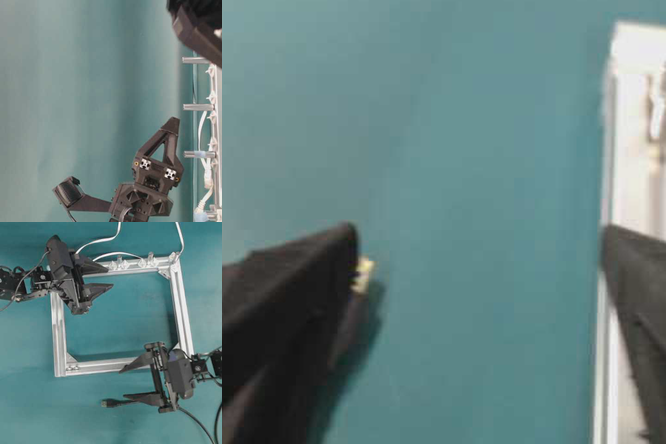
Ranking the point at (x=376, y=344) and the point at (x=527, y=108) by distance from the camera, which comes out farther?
point at (x=527, y=108)
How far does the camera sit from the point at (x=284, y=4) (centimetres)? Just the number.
35.6
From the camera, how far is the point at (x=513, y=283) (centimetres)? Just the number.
26.6
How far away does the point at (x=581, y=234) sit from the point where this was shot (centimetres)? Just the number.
27.9
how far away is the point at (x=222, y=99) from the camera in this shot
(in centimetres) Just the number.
31.7
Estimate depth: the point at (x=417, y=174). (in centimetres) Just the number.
29.5
